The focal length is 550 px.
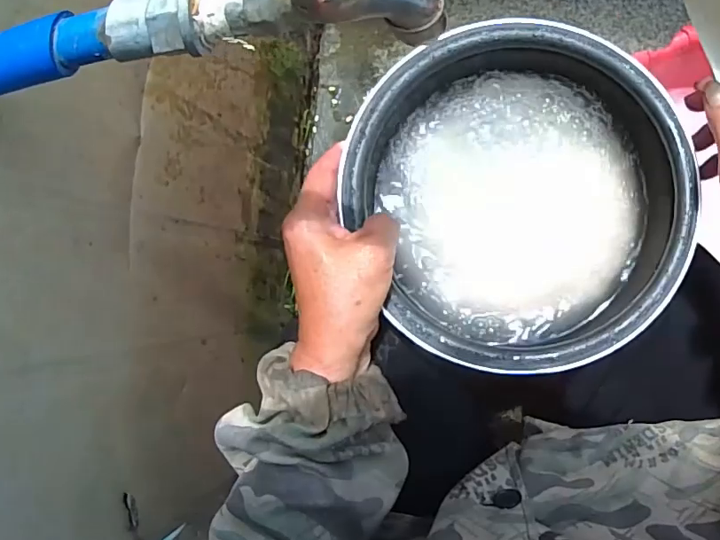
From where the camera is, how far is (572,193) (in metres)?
0.39

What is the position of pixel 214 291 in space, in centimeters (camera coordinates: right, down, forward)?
(-13.8, 2.0, 50.6)

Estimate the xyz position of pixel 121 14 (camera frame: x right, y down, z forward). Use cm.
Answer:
(-8.9, -8.5, 16.4)

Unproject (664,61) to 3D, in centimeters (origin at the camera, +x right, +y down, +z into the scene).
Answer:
(32.7, -23.8, 51.0)

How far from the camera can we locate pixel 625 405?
38.9cm

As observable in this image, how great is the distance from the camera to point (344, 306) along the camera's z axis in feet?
1.00

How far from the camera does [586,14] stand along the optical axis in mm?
671

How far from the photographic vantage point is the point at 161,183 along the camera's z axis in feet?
1.36

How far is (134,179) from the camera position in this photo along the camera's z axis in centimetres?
38.2

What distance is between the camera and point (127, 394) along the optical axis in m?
0.36

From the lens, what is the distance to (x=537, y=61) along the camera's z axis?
15.12 inches

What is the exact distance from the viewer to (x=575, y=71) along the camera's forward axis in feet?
1.25
